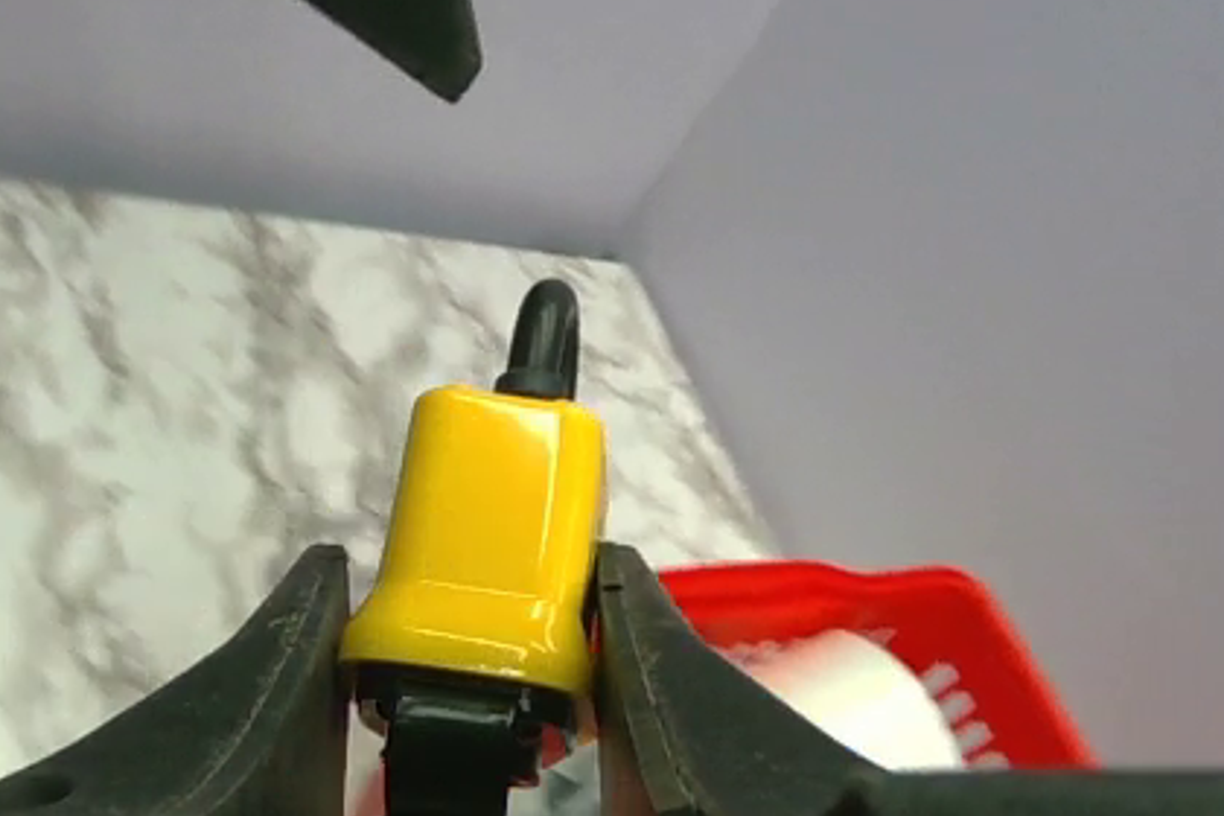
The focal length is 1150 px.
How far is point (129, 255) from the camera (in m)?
0.766
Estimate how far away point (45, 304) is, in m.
0.704
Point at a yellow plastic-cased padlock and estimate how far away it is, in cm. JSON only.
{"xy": [496, 523], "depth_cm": 12.5}
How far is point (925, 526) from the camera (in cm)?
77.4
